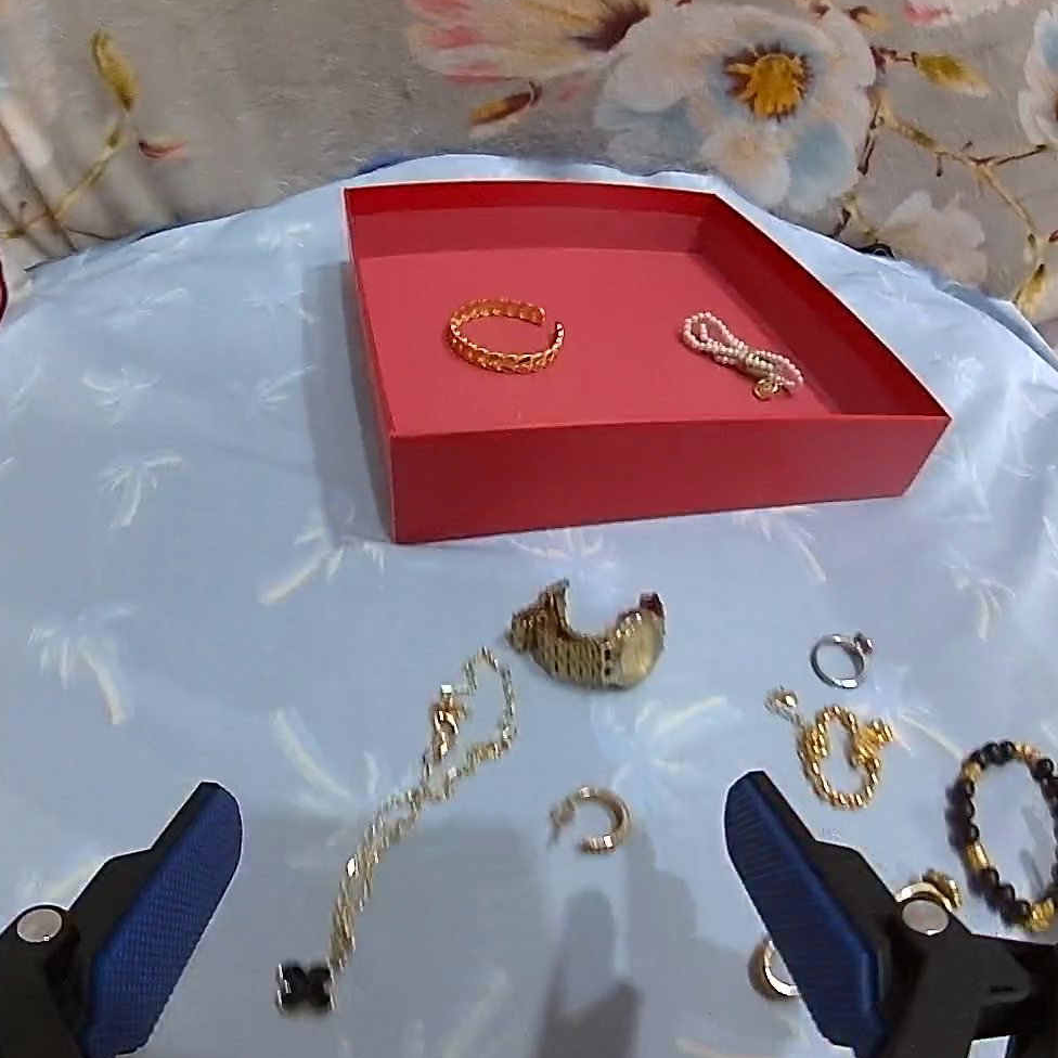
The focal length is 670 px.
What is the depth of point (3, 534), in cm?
22.1
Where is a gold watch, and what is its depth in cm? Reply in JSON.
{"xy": [592, 643], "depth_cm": 18.0}
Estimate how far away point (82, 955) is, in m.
0.06
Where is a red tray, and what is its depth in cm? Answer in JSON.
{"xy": [652, 456], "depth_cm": 21.5}
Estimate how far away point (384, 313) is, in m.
0.32
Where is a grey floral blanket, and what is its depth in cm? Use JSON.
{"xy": [586, 34], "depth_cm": 32.9}
